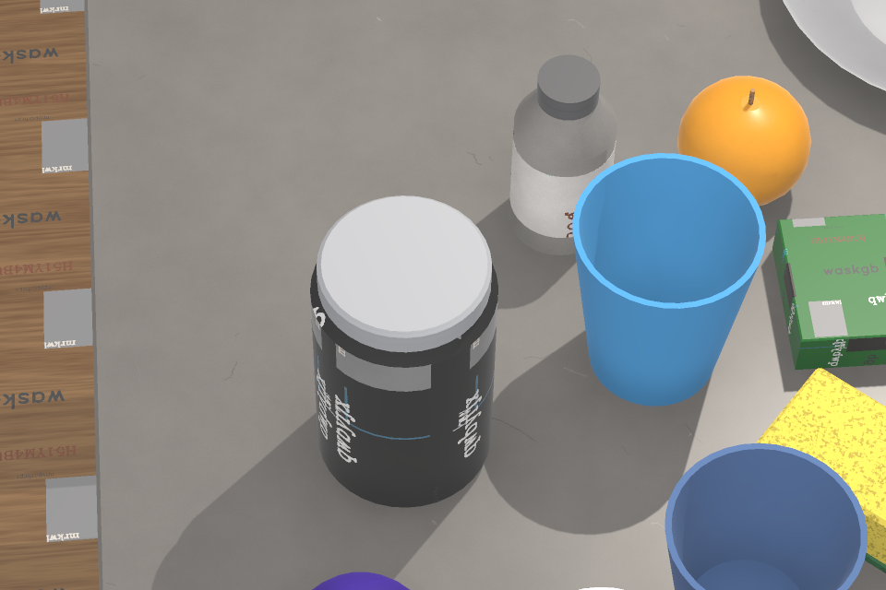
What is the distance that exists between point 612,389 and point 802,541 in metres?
0.132

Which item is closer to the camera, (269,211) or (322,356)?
(322,356)

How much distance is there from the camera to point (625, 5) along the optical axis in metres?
1.413

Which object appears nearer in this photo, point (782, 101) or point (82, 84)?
point (782, 101)

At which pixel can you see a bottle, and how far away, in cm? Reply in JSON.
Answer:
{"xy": [558, 151], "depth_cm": 125.2}

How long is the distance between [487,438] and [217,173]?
0.223 m

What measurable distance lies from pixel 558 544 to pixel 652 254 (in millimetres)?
153

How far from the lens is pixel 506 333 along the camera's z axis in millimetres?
1289

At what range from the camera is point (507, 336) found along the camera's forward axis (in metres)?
1.288

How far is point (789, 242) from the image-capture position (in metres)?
1.290

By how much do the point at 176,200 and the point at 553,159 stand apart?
206 mm

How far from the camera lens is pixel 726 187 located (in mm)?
1220

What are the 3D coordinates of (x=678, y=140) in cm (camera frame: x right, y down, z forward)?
(11.9, -7.8, 131.8)

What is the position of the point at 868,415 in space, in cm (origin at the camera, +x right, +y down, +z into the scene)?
(19.9, 5.6, 121.7)

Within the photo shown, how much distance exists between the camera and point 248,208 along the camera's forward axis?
133.1 cm

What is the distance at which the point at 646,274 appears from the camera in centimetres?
128.1

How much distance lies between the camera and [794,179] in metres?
1.307

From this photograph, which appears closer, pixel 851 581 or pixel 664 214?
pixel 851 581
